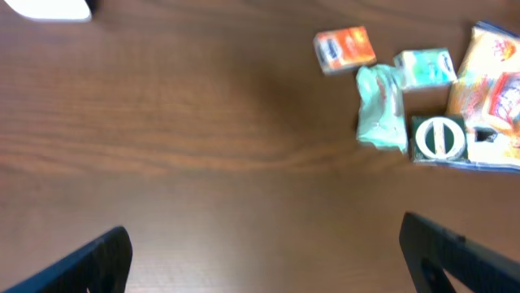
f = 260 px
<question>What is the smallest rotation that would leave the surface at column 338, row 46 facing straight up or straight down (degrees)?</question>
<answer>6°</answer>
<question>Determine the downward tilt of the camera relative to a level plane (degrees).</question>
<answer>78°</answer>
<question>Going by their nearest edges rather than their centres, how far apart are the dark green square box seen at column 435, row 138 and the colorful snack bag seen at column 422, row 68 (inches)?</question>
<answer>1.5 in</answer>
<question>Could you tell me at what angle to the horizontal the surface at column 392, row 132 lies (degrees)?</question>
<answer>24°</answer>
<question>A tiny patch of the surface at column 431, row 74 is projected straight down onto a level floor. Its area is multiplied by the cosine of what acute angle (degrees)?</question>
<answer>1°</answer>
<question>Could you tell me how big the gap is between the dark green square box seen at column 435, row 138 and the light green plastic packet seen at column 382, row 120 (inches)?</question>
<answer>0.4 in</answer>
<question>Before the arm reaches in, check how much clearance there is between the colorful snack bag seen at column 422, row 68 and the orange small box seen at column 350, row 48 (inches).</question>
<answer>1.6 in</answer>
